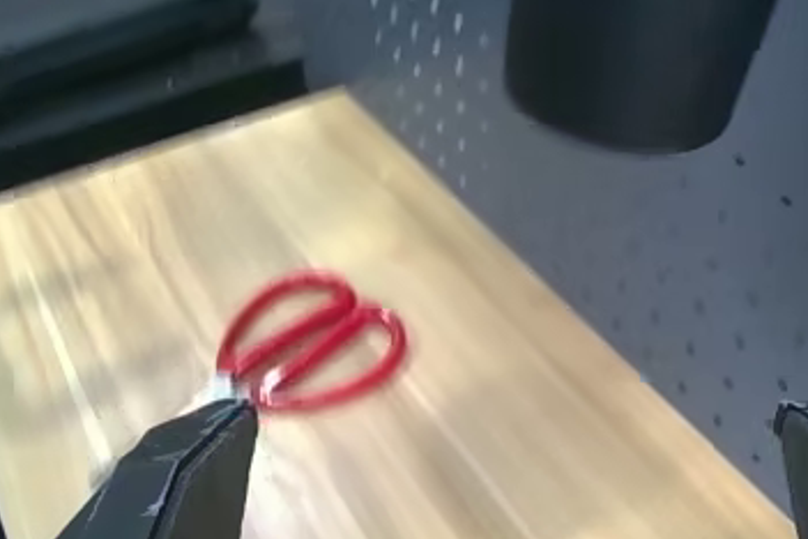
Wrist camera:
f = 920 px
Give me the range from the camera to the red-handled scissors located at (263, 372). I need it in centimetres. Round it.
about 45 centimetres

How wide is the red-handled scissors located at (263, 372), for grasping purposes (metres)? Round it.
about 0.09 metres

